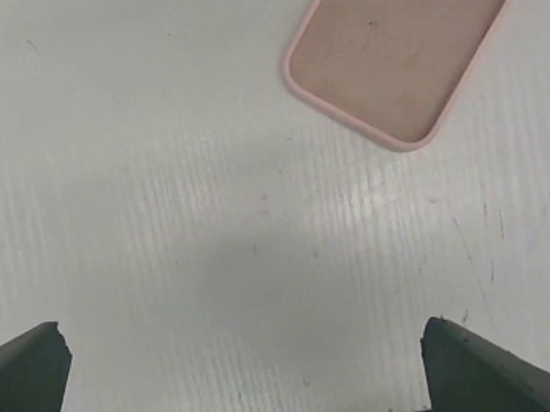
camera-to-point at (148, 70) distance - 11.1 in
the point at (311, 381) depth (from camera) - 11.1 in
camera depth of the point at (295, 200) - 11.1 in
point-to-point distance the point at (287, 183)–the point at (148, 70) - 3.2 in
